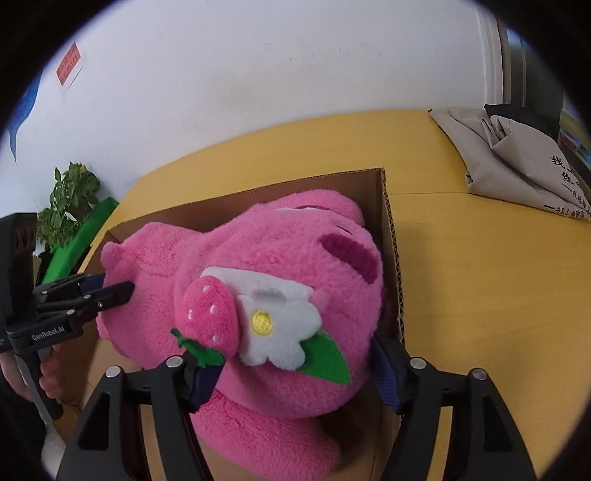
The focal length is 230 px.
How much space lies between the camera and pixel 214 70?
45.1cm

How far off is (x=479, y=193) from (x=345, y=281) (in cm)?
29.1

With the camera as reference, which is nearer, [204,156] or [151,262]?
[151,262]

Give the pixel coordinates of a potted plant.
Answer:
(70, 200)

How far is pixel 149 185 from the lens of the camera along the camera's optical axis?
2.116 ft

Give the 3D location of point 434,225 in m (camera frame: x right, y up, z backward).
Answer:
(0.163, 0.036, -0.232)

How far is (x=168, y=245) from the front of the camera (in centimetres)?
17.1

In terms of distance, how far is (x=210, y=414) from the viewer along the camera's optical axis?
0.116m

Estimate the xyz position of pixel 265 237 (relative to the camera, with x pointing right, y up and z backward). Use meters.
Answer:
(-0.015, 0.009, -0.106)

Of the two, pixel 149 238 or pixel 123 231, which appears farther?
pixel 123 231

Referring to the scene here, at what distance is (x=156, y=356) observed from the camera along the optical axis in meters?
0.133

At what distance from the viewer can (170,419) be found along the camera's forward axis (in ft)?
0.139

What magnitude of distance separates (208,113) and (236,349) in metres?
0.732

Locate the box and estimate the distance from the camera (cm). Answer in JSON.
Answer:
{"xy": [391, 259], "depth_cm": 13.5}

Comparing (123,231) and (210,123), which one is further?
(210,123)

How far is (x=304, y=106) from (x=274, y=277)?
24.45 inches

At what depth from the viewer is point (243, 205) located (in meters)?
0.227

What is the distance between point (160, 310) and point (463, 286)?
10.39 inches

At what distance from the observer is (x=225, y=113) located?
0.571 metres
